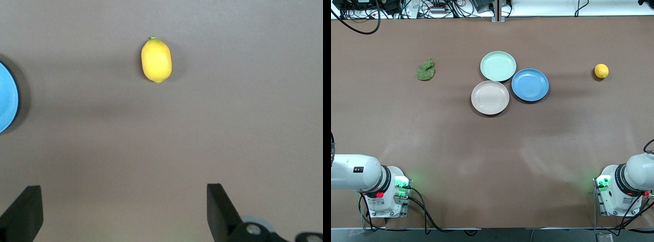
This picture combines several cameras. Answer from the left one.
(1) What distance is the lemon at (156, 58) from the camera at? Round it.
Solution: I'd estimate 54 cm.
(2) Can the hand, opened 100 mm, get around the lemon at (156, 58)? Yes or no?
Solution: Yes.
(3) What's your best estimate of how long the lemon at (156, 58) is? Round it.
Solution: I'd put the lemon at (156, 58) at 9 cm.
